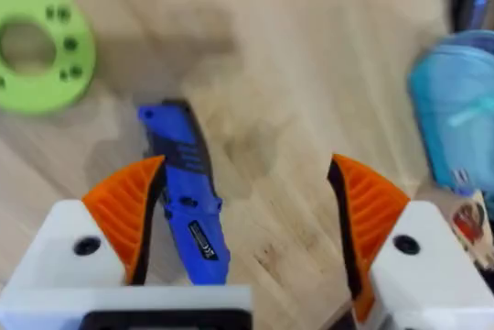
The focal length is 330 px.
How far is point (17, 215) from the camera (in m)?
0.285
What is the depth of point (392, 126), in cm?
44.1
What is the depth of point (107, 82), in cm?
28.2
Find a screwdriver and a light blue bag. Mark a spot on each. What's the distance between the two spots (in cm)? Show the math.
Screwdriver: at (186, 206), depth: about 30.9 cm
Light blue bag: at (467, 109), depth: about 38.3 cm
Difference across the image: about 32.7 cm
Depth difference = 38.3 - 30.9 = 7.4 cm
Total distance = sqrt(difference across the image^2 + depth difference^2) = sqrt(32.7^2 + 7.4^2) = 33.5 cm
